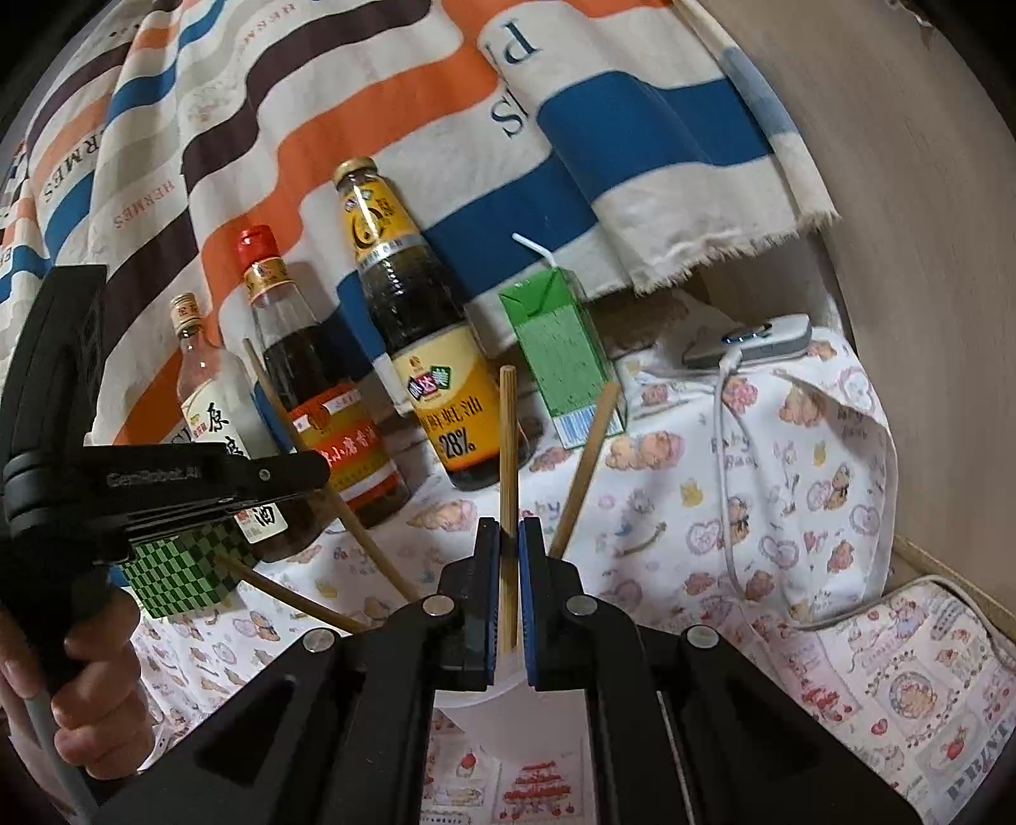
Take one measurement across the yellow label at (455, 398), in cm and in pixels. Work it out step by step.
Real span ~ 8.1 cm
Edge pixels: (427, 339), (484, 459)
Apparent span = sqrt((484 - 427)**2 + (459 - 339)**2) = 133 px
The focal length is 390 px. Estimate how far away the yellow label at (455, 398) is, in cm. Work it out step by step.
Depth = focal length * real span / apparent span = 390 * 8.1 / 133 = 23.8 cm
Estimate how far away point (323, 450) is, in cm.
25.4
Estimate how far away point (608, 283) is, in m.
0.261
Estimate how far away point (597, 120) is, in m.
0.146
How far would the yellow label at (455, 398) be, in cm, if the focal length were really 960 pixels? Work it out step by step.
Depth = focal length * real span / apparent span = 960 * 8.1 / 133 = 58.5 cm
